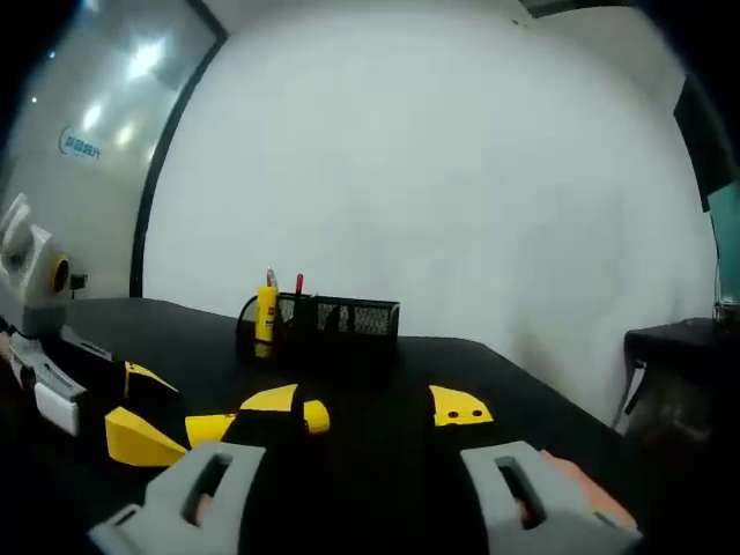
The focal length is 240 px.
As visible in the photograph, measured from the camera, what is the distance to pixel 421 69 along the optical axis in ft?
1.976

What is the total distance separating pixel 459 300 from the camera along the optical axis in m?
0.578

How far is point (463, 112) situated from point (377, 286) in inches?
23.01

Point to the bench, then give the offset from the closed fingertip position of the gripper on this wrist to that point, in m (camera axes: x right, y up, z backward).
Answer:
(520,382), offset (0.205, -0.094, -0.146)

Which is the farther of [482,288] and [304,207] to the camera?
[304,207]

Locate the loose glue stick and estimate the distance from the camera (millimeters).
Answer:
(311, 415), 164 millimeters

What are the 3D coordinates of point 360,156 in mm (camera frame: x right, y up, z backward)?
(-19, 328, -616)

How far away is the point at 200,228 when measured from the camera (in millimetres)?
667

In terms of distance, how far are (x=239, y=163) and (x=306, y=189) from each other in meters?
0.278

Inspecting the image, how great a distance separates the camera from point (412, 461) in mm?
139

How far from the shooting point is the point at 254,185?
64.7 cm

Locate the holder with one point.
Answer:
(330, 327)

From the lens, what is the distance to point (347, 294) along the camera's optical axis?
610 mm

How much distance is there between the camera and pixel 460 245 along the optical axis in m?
0.580

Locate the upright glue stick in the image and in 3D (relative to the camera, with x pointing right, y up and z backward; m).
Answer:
(266, 317), at (-0.152, -0.062, -0.346)

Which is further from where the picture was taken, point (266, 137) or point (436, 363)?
point (266, 137)

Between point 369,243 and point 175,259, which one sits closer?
point 369,243

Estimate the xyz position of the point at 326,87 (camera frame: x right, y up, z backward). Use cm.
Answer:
(-13.6, 63.4, -63.5)

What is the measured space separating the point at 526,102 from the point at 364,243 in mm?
760

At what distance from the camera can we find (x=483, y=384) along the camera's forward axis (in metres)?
0.280

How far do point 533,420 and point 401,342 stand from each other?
35.6cm
